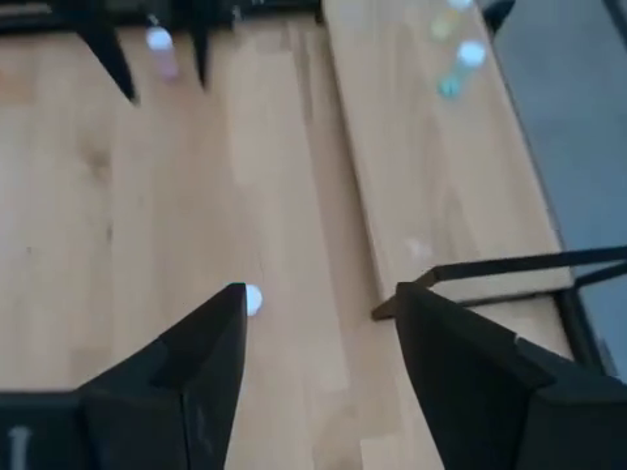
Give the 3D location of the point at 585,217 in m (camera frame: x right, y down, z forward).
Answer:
(0.900, -0.059, 1.470)

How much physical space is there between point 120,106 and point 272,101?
18.9 centimetres

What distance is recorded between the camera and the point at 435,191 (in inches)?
18.33

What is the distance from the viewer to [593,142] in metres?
1.570

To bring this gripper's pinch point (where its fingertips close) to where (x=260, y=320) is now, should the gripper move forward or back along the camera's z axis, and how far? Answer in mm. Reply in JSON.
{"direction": "forward", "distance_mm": 335}

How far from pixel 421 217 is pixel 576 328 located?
202mm

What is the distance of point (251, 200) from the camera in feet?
1.594

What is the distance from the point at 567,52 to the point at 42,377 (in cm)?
198.6

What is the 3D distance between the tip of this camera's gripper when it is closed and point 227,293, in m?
0.025

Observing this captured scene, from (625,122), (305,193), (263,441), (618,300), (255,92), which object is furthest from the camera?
(625,122)

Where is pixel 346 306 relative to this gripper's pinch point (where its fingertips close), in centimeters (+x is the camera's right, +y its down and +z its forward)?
(3.4, 5.9, 35.1)

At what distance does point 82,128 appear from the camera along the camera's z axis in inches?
19.22

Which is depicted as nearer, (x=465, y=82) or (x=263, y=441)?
(x=263, y=441)

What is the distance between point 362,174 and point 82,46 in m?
0.403

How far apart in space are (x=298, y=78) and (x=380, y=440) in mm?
432

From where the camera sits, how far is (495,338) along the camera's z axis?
0.247 ft

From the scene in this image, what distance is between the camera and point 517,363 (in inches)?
2.62

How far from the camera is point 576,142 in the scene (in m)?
1.562

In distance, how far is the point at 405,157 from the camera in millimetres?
474

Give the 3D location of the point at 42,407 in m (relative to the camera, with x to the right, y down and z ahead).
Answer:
(-0.023, 0.014, 0.033)

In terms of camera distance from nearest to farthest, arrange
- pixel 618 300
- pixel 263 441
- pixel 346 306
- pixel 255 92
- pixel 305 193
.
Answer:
pixel 263 441 < pixel 346 306 < pixel 305 193 < pixel 255 92 < pixel 618 300

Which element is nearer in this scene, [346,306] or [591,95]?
[346,306]

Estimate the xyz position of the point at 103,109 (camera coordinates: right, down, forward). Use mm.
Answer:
(-261, -157, 499)

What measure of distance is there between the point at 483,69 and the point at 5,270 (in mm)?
597

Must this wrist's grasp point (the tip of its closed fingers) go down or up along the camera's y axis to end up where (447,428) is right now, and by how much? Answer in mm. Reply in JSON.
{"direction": "down", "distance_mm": 19}

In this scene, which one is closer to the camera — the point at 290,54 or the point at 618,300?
the point at 290,54

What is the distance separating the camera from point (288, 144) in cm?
51.3
